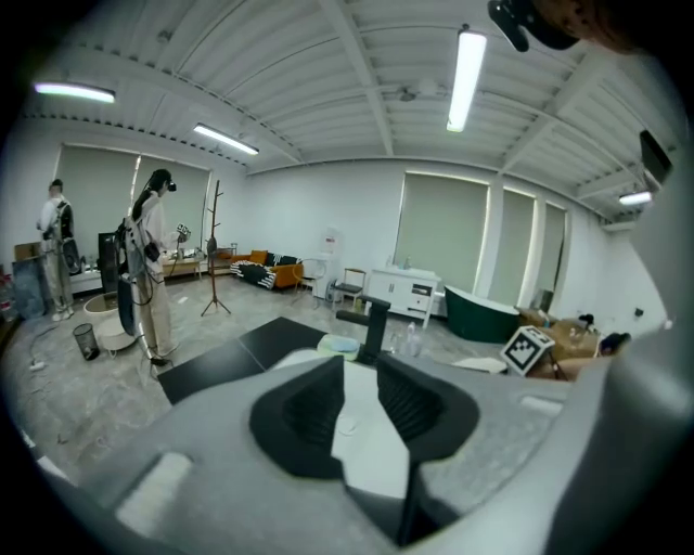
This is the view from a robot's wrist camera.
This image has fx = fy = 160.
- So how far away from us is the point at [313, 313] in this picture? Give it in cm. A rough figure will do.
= 226
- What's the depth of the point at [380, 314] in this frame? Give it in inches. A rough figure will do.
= 17
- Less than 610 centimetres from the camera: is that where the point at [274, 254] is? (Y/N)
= Y.
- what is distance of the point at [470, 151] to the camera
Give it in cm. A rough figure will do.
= 187
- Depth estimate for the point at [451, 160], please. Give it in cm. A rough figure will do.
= 201
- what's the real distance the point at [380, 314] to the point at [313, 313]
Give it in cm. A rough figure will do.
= 199
